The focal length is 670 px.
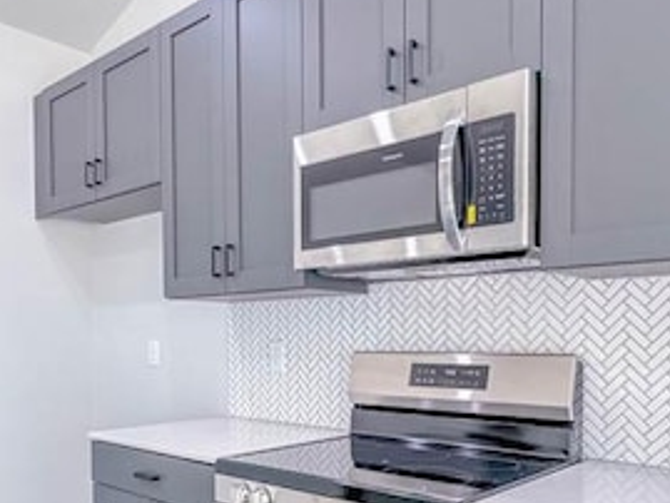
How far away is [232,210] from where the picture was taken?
237cm

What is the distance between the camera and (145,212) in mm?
3362

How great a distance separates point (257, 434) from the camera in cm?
234

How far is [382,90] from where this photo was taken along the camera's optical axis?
1.95 metres

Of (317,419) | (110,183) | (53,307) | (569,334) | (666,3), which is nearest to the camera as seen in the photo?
(666,3)

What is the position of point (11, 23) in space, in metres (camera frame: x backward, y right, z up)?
(-3.51, -1.58, 1.07)

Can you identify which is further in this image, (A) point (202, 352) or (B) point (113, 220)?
(B) point (113, 220)

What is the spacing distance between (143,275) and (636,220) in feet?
8.30

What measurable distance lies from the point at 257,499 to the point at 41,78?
279 cm

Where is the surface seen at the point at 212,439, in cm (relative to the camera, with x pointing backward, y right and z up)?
(-223, -42, -65)

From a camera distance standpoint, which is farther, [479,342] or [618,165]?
[479,342]

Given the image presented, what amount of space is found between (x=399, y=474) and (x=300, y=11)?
143 cm

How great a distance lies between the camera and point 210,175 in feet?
8.14

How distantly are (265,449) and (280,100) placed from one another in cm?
110

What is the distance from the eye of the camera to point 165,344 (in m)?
3.23

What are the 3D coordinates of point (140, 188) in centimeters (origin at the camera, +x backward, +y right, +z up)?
(-282, -79, 23)

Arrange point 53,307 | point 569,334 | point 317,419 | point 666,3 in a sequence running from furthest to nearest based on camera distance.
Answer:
point 53,307, point 317,419, point 569,334, point 666,3

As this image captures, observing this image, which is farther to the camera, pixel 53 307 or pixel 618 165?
pixel 53 307

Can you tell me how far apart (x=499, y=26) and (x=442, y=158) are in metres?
0.34

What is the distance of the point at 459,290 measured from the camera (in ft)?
6.94

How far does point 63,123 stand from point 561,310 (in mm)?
2551

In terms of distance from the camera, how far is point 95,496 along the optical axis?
2384mm

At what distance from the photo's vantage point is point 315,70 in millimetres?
2142
